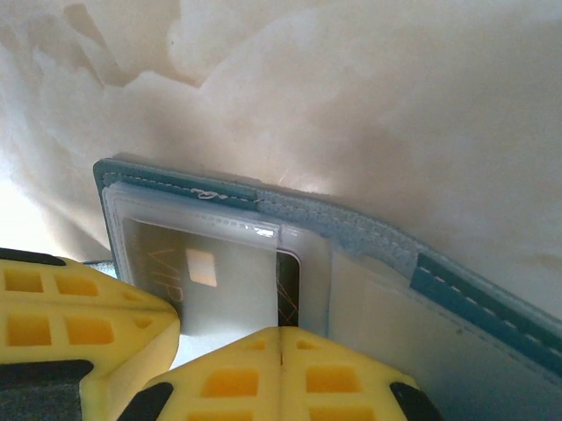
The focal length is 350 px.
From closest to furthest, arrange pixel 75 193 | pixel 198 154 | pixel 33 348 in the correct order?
pixel 33 348, pixel 198 154, pixel 75 193

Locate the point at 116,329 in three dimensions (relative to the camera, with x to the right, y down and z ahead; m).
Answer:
(-0.040, 0.028, 0.083)

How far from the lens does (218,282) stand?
0.320ft

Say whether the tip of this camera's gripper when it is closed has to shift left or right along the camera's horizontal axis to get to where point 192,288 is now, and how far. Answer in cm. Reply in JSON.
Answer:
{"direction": "left", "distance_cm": 2.7}

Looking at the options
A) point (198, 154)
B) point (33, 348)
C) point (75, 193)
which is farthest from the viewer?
point (75, 193)

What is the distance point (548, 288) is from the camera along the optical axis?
65mm

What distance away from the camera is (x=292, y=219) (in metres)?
0.082

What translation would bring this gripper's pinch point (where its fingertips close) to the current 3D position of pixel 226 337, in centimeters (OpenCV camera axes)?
(-1.7, 0.2, 1.2)

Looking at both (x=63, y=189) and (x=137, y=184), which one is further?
(x=63, y=189)

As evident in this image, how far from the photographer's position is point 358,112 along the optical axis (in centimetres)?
6.8

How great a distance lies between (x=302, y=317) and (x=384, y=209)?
3.7 centimetres

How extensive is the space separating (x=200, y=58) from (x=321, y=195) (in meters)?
0.042

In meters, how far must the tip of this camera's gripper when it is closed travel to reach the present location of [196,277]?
0.031

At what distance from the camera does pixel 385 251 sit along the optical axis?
2.95 inches

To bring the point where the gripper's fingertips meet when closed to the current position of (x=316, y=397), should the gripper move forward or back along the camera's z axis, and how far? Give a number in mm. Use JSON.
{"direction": "back", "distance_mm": 34}

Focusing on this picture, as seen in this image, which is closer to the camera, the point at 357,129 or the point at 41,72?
the point at 357,129

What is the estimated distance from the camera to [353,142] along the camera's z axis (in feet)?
0.232

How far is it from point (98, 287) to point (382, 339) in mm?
77

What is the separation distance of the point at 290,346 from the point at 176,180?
0.052 meters

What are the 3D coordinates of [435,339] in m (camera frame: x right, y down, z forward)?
(0.034, 0.028, 0.076)

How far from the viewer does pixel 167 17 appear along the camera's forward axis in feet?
0.258

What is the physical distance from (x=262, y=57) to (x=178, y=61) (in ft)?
0.075

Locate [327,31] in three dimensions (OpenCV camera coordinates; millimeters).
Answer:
(9, -34, 64)

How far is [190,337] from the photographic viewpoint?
0.111m

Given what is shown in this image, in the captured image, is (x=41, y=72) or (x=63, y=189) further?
(x=63, y=189)

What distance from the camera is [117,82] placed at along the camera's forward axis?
94 mm
